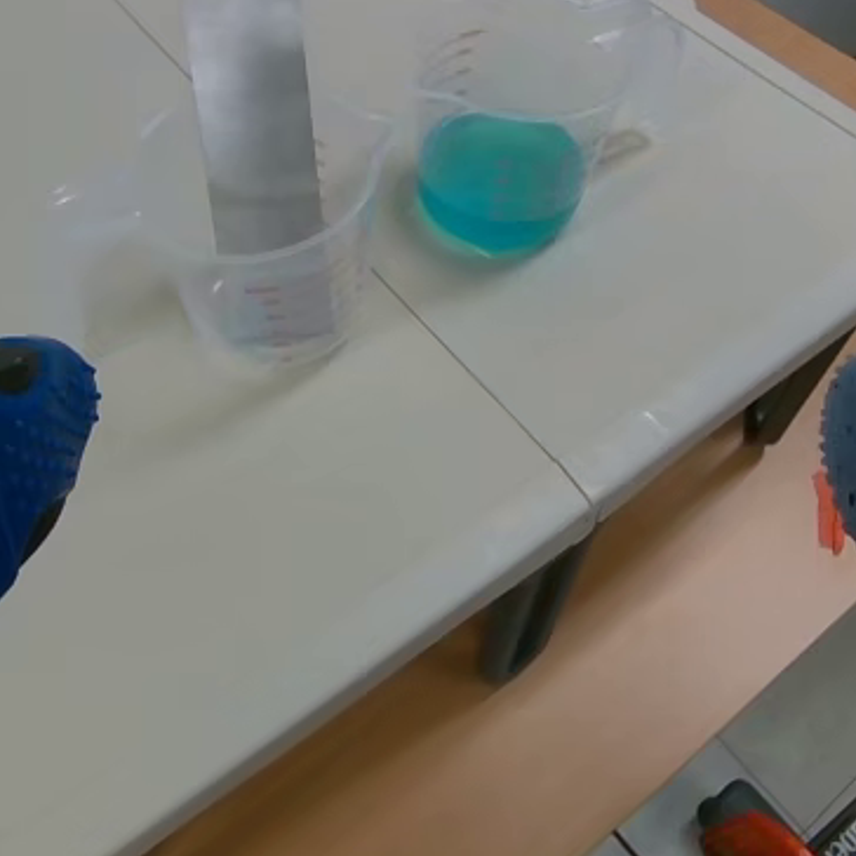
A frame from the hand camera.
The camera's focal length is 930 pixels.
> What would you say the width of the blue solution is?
About 72 millimeters, judging by the image.
